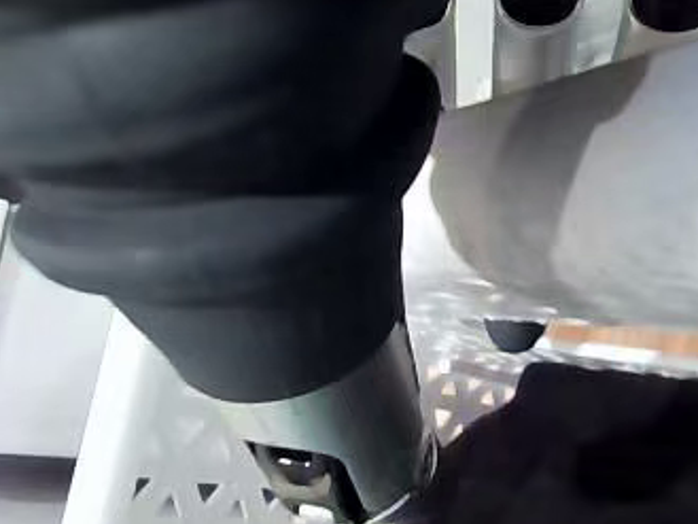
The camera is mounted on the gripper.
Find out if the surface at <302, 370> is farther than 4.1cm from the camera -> yep
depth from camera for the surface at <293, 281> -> approximately 6.2cm
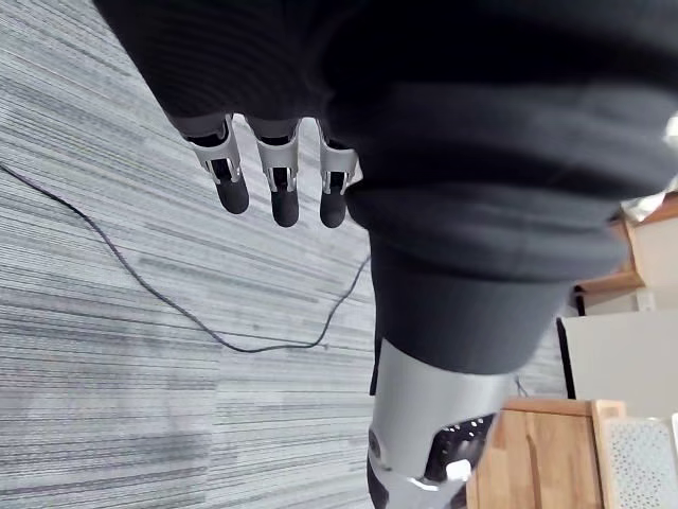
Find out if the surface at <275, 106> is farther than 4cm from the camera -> yep
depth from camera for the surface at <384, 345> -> approximately 7.3cm
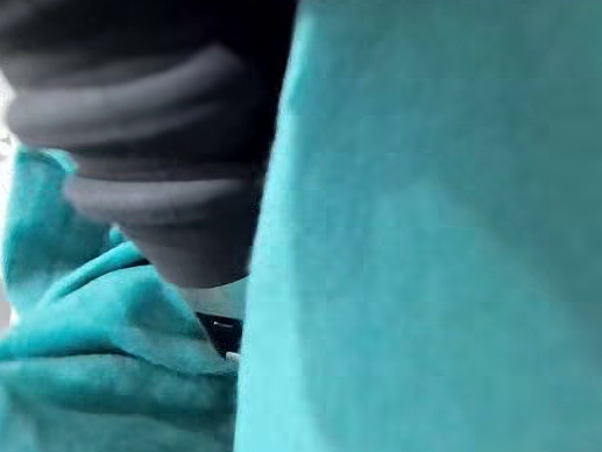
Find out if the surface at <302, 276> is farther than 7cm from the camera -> nope
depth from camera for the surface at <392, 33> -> approximately 4.0cm
